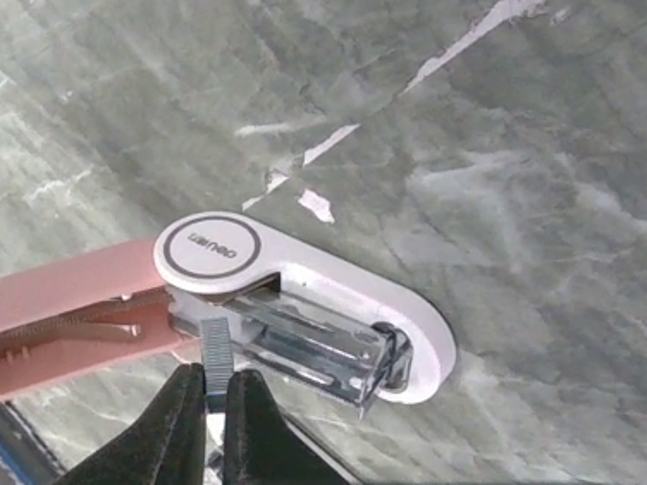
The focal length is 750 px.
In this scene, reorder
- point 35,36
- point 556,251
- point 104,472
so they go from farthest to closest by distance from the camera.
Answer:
1. point 35,36
2. point 556,251
3. point 104,472

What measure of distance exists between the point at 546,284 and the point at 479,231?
1.5cm

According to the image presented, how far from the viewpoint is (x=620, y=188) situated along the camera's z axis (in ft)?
0.389

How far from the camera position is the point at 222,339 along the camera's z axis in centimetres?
15.4

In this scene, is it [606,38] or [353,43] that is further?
[353,43]

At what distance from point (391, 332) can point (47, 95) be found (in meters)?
0.110

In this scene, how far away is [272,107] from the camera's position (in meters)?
0.150

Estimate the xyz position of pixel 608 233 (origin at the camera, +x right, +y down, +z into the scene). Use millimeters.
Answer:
(45, -1, 124)

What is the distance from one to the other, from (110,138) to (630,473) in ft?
0.453

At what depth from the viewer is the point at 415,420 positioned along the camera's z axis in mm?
176

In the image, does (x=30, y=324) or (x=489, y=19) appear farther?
(x=30, y=324)

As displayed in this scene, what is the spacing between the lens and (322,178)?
0.152 m

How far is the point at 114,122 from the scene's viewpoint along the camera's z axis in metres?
0.181

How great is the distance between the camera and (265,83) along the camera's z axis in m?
0.147

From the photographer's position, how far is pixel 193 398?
0.396ft

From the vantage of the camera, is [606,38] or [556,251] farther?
[556,251]

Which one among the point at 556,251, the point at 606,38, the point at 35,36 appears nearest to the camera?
the point at 606,38

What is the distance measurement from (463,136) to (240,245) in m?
0.056

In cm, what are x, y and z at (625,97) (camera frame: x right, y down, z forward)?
(4.2, -2.0, 11.1)

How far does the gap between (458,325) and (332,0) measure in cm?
6.7

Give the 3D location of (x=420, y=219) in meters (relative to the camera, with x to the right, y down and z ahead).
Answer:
(0.018, -0.004, 0.144)

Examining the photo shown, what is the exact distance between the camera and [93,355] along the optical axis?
16.2 cm

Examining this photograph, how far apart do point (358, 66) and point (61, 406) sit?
0.236m
